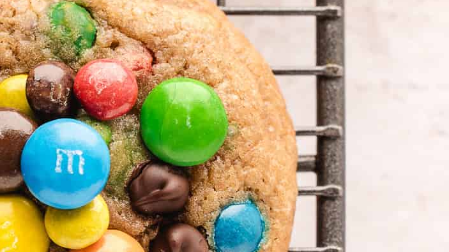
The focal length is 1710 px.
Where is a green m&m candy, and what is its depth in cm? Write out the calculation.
Location: (184, 122)
Endpoints: (158, 85), (209, 158)
Apparent size = √((209 − 158)² + (158 − 85)²) = 89 px
Physical size ≈ 1.4 cm
Depth = focal length × physical size / apparent size = 1710 × 1.4 / 89 = 26.9 cm
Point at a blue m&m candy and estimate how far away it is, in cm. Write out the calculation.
Location: (66, 164)
Endpoints: (64, 118), (66, 208)
Apparent size = √((66 − 64)² + (208 − 118)²) = 90 px
Physical size ≈ 1.3 cm
Depth = focal length × physical size / apparent size = 1710 × 1.3 / 90 = 24.7 cm
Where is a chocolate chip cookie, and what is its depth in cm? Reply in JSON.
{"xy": [66, 177], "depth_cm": 25.3}
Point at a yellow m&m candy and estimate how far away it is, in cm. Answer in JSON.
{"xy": [4, 236], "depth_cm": 26.0}
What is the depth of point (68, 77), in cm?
26.4
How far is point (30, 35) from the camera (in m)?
0.268
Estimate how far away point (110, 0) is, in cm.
27.0
